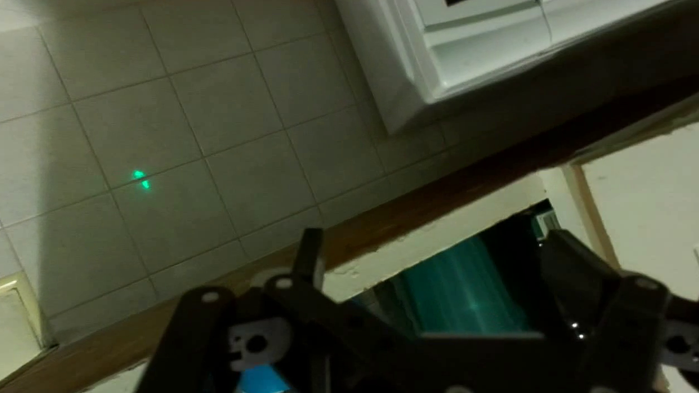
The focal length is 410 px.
Input: please estimate depth for the point at column 326, row 200
Tell me briefly.
Output: 56.1 cm.
Input: Which object has the greater depth, the point at column 334, row 94 or the point at column 67, row 143? Tell me briefly.
Output: It would be the point at column 334, row 94.
Input: From where this photo was taken, how far away is the point at column 320, row 68? Tell me briefly.
Output: Roughly 57.3 cm.
Input: For this image, is the point at column 457, row 107 less than 91 cm away from the camera?
Output: yes
Input: Guess how far the point at column 391, row 199 is from the lens. Tell me briefly.
Output: I'd say 58.7 cm.
Input: what depth is the point at column 72, row 68 at
Tell me briefly.
Output: 48.5 cm, roughly.
Input: Using depth, how far is the point at column 326, row 200 from the point at column 391, row 199? Tell me briefly.
Output: Somewhere around 9.5 cm.
